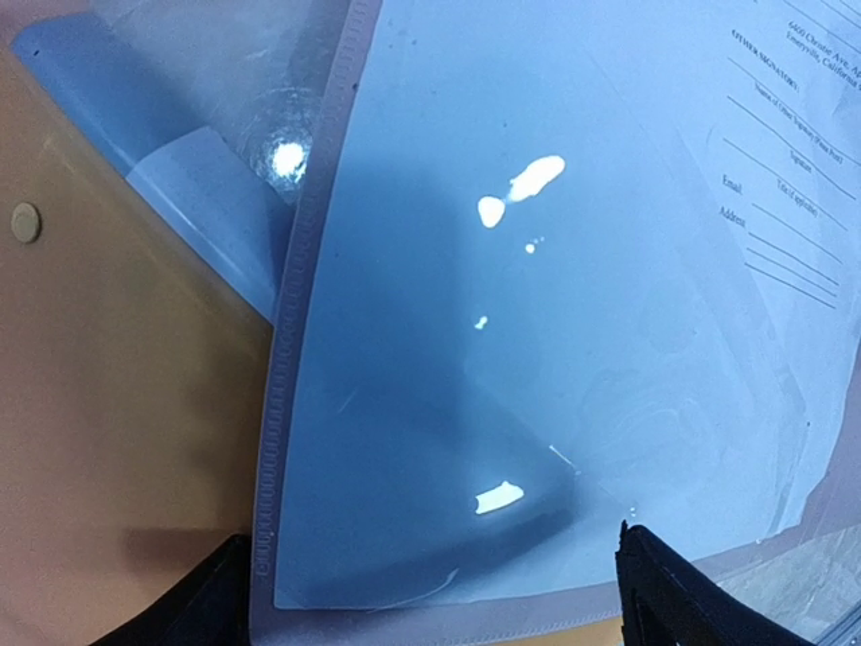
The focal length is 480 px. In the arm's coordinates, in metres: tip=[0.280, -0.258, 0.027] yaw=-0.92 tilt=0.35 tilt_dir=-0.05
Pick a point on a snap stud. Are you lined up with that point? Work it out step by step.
Snap stud: at (24, 222)
Where the gripper would land: (427, 534)
Gap right in the picture ~ -0.078 m
Gap up in the picture ~ 0.076 m
Picture right, in the arm's axes = (cos(yaw), sin(yaw)) = (cos(-0.92), sin(-0.92)) = (0.606, -0.796)
Picture up, in the arm's axes = (-sin(yaw), cos(yaw)) = (0.796, 0.606)
Move = gap right * picture right + gap up * picture up = -0.078 * (0.606, -0.796) + 0.076 * (0.796, 0.606) = (0.013, 0.108) m
Target = tip + move = (0.280, -0.258) + (0.013, 0.108) = (0.293, -0.150) m
Length of the move = sqrt(0.013**2 + 0.108**2) = 0.109 m
Lined up (within 0.02 m)? 0.109 >= 0.02, so no
